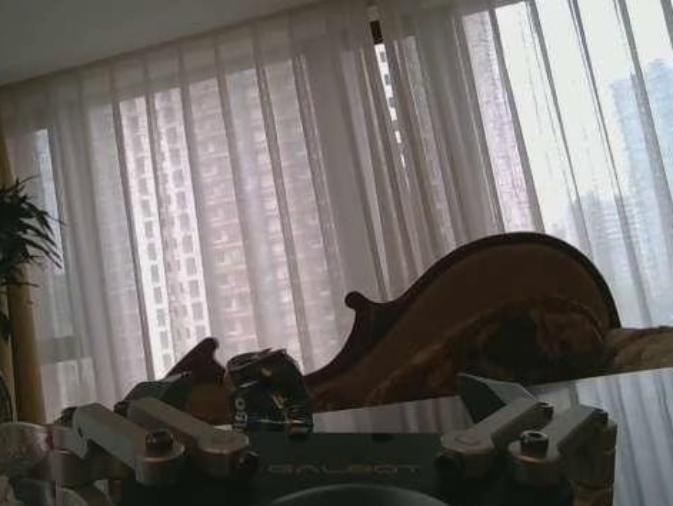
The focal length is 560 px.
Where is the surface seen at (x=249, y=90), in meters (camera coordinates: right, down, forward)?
(-0.417, -0.774, 2.646)

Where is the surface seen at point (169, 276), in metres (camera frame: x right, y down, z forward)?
(-0.799, 0.113, 2.625)

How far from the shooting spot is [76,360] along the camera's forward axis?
266.4 cm

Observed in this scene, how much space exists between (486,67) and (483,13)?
0.252 m

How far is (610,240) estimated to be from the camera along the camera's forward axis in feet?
7.843

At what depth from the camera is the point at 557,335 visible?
1535 millimetres

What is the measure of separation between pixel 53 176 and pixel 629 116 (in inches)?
106.30

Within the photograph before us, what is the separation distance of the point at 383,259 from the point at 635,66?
1329mm

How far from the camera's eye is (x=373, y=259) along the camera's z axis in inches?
98.86

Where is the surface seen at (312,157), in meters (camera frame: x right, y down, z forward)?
(-0.114, -0.437, 2.576)

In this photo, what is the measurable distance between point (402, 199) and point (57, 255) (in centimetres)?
172.2

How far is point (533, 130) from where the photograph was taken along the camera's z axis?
2478 mm

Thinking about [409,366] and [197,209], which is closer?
[409,366]

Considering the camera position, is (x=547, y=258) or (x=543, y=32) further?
(x=543, y=32)

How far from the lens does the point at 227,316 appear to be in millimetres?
2571

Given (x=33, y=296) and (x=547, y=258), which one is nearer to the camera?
(x=547, y=258)

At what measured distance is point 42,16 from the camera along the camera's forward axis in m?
2.111

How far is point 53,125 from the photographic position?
2787 millimetres

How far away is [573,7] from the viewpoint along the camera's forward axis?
2479mm

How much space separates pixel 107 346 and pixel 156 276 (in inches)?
16.64

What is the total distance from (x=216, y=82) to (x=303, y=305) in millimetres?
1157
